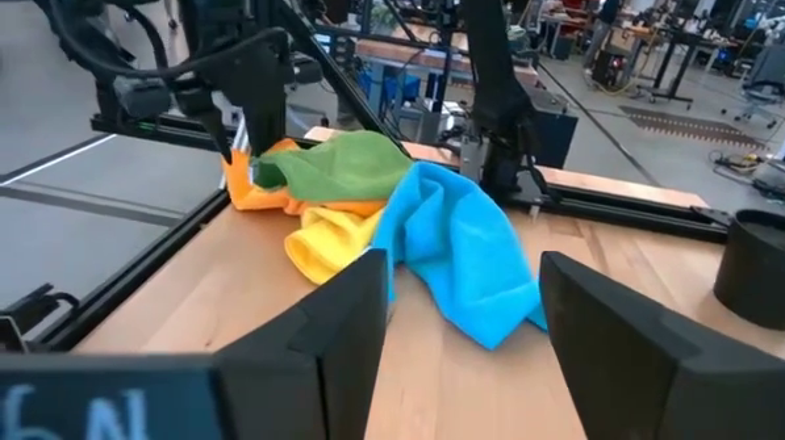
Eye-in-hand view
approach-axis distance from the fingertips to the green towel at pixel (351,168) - 40.7 centimeters.
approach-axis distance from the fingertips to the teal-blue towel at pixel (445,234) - 34.0 centimeters.
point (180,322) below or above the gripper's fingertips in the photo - Below.
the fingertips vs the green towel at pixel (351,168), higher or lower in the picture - Lower.
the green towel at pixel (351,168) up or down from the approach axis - Down.
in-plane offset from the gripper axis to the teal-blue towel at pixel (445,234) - 1.4 centimeters right, 14.6 centimeters down.
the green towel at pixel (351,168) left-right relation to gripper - Left.
